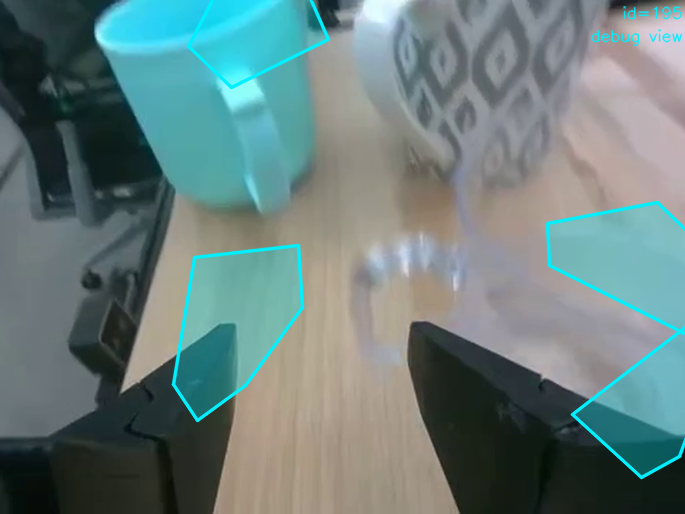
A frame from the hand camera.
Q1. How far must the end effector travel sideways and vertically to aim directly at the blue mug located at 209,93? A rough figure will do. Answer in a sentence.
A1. Lining the jaws up with the blue mug located at 209,93 requires a translation of 37 mm left and 53 mm up.

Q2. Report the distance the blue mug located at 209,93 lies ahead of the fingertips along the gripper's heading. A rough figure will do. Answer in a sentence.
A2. The gripper's remaining advance to be level with the blue mug located at 209,93 is 90 mm.

